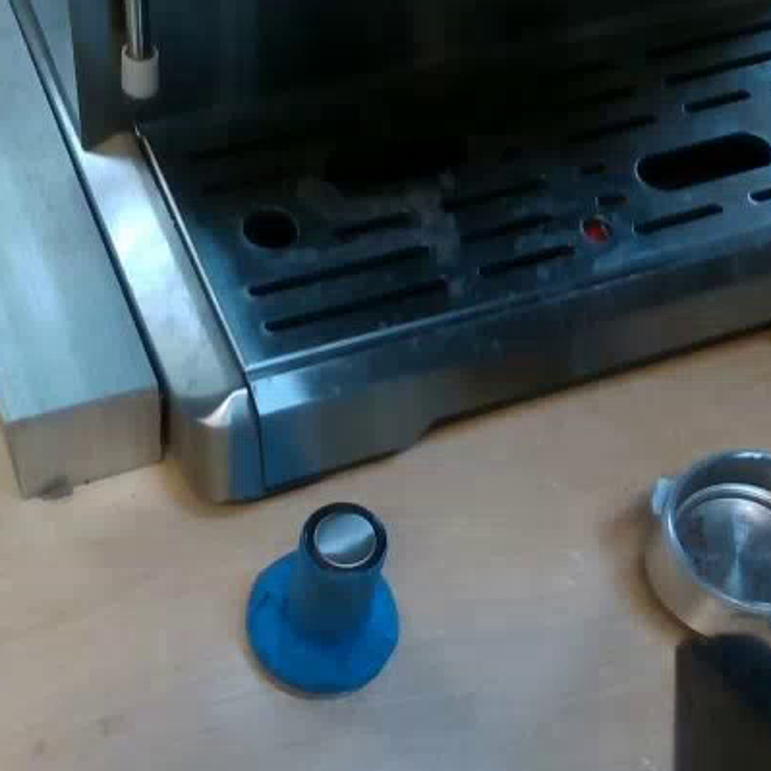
width (the blue tamper located at (321, 617)) ... 2 in.
depth of the espresso machine located at (389, 211) ... 16 in.
